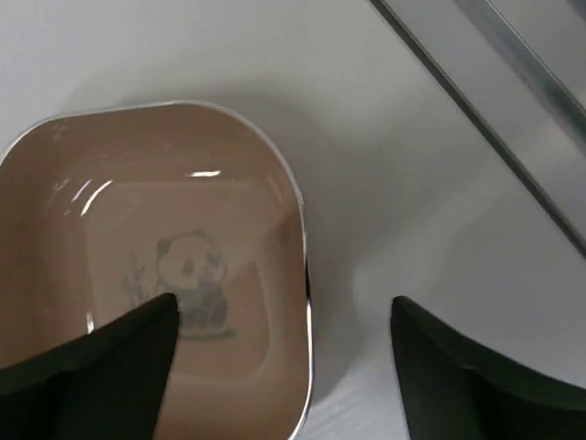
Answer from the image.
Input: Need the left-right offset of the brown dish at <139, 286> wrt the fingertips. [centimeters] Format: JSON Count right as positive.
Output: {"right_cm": -6.9}
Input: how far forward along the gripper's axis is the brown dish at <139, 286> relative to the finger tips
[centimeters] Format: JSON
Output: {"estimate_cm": 4.0}
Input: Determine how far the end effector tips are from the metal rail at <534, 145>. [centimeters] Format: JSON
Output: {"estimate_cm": 11.1}
